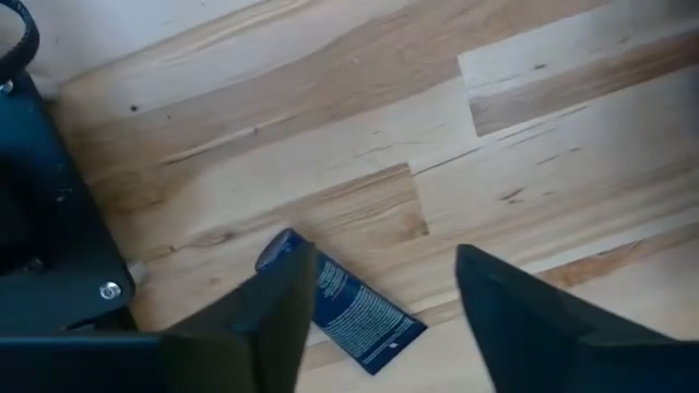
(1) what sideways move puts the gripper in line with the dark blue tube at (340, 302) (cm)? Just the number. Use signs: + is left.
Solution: 1.7
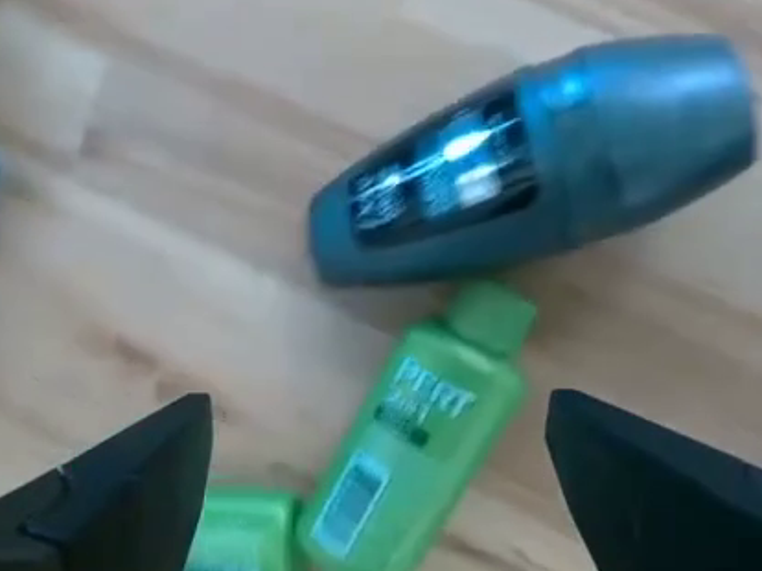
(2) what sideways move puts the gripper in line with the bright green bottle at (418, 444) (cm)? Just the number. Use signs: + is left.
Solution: -1.2
